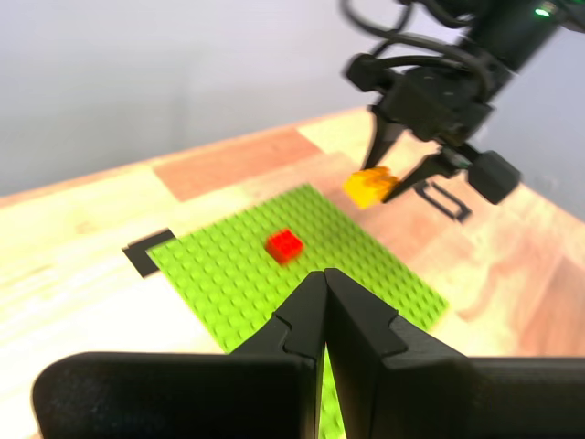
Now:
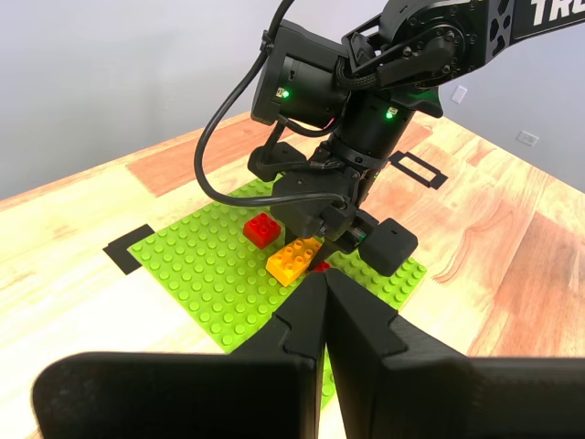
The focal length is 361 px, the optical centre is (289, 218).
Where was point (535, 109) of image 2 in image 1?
[557, 153]
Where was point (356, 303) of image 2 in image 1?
on the gripper
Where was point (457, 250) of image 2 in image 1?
[481, 286]
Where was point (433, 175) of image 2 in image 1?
[458, 207]
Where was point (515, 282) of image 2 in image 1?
[541, 326]
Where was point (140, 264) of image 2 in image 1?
[158, 269]
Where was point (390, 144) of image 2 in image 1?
moved
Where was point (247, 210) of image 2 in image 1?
[269, 224]
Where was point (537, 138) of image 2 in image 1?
[555, 183]
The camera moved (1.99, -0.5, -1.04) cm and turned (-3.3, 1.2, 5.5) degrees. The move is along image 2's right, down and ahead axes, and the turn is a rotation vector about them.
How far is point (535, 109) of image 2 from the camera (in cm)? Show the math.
Match in image 1: (557, 153)
Lens distortion: small
With the camera's turn undone = (557, 153) rotated by (3.3, -1.2, -5.5) degrees = (541, 107)
Disparity in x = 541 − 535 = 6 px, too small to triangulate
Depth by eye ≈ 160.9 cm
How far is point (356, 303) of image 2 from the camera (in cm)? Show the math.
Match in image 1: it moves with the camera, so can't triangulate
Depth by eye ≈ 7.9 cm
